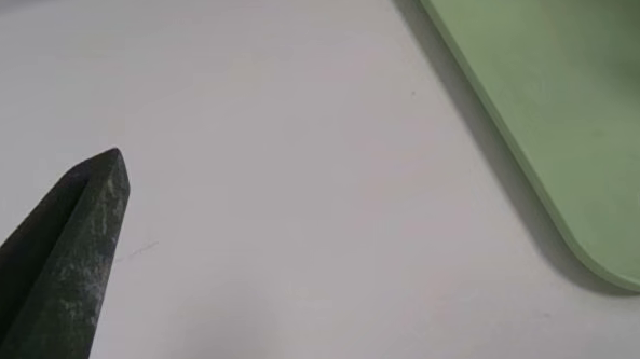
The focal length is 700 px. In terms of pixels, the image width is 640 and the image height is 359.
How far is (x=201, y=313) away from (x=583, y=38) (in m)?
0.207

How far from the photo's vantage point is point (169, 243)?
26.3 cm

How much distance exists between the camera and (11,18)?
306 millimetres

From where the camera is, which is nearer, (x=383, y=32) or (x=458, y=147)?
(x=458, y=147)

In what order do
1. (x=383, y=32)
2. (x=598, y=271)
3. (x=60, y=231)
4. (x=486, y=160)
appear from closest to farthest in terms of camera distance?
(x=60, y=231) < (x=598, y=271) < (x=486, y=160) < (x=383, y=32)

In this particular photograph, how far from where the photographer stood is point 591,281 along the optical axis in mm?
263

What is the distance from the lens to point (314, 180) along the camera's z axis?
0.911 feet

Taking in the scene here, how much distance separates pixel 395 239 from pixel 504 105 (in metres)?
0.078

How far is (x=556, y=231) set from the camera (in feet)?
0.894

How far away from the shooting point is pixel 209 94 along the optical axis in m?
0.293

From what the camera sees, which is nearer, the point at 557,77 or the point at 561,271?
the point at 561,271

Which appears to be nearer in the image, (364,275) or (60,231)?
(60,231)

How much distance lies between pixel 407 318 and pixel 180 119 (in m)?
0.122

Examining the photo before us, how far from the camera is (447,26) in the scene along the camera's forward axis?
300 mm

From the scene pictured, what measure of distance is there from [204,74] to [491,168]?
12.6 centimetres

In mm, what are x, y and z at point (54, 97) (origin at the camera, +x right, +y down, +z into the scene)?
(-109, -34, 289)

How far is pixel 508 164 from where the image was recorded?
0.935ft

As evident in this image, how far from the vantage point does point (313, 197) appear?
0.274 m

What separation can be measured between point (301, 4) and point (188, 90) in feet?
0.219

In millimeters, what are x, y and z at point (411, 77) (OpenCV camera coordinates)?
(40, -44, 302)

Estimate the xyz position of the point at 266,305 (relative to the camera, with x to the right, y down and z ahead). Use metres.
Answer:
(-0.020, 0.046, 0.254)

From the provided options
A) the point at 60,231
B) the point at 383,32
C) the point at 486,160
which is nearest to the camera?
the point at 60,231

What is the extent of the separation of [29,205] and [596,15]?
0.259 m
